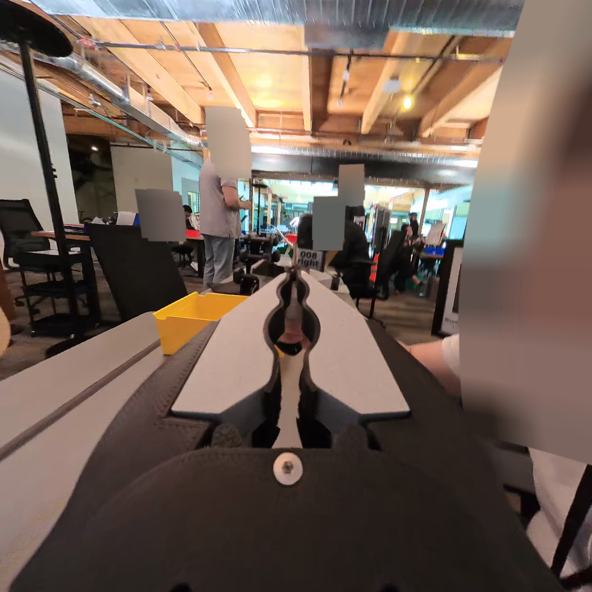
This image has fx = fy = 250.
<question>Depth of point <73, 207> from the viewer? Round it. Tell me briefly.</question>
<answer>About 486 cm.</answer>
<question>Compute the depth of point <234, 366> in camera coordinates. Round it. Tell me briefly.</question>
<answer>It's 8 cm away.</answer>
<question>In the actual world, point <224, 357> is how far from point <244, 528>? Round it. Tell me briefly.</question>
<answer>Best guess: 4 cm.</answer>
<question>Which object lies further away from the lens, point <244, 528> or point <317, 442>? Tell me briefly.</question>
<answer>Point <317, 442>.</answer>
